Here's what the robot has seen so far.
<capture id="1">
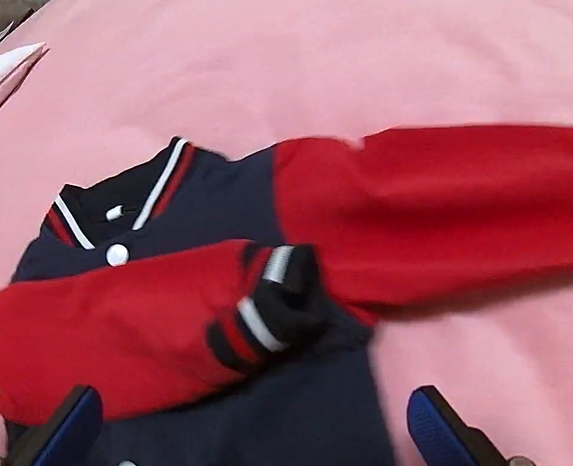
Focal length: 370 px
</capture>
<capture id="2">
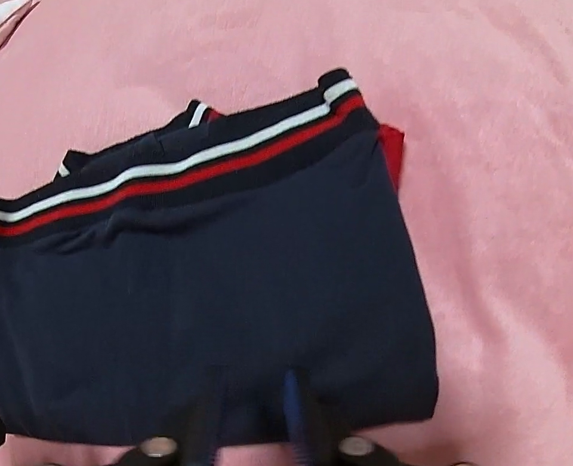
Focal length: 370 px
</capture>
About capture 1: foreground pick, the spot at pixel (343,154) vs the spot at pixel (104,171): The spot at pixel (343,154).
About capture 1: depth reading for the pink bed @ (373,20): 0.280 metres.
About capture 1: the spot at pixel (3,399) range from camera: 0.188 metres.
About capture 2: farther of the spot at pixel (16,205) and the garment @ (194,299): The spot at pixel (16,205).
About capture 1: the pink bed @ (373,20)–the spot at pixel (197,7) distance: 0.252 metres.
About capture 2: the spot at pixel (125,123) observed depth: 0.267 metres.
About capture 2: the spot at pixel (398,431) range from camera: 0.150 metres.
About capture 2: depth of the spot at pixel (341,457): 0.072 metres.
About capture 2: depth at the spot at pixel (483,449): 0.136 metres.
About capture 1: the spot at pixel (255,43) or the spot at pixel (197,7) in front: The spot at pixel (255,43).
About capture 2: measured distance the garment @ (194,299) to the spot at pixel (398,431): 0.126 metres.
